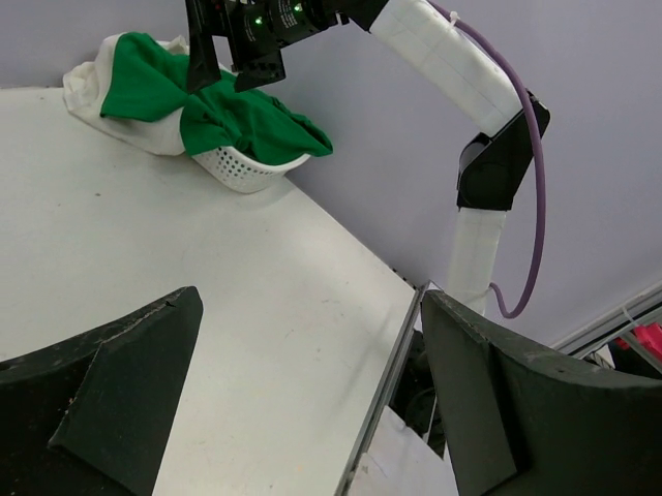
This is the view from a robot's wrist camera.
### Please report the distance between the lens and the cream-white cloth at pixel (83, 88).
About 66.0 cm.

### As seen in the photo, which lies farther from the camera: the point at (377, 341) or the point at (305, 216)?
The point at (305, 216).

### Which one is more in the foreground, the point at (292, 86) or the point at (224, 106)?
The point at (224, 106).

